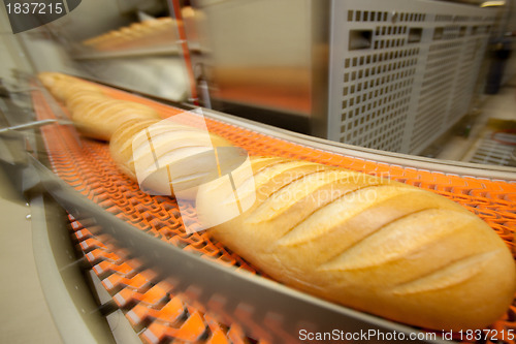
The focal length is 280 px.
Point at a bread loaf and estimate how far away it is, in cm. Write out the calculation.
Location: (165, 155)
Opposite edges: (109, 147), (214, 160)
Apparent span = sqrt((214 - 109)^2 + (160 - 147)^2) = 106 px
Actual span: about 19.0 cm
Distance from the camera = focal length * actual span / apparent span = 280 * 19.0 / 106 = 50.2 cm
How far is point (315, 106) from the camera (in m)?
0.630
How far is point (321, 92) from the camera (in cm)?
60.8
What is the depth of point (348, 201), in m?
0.347
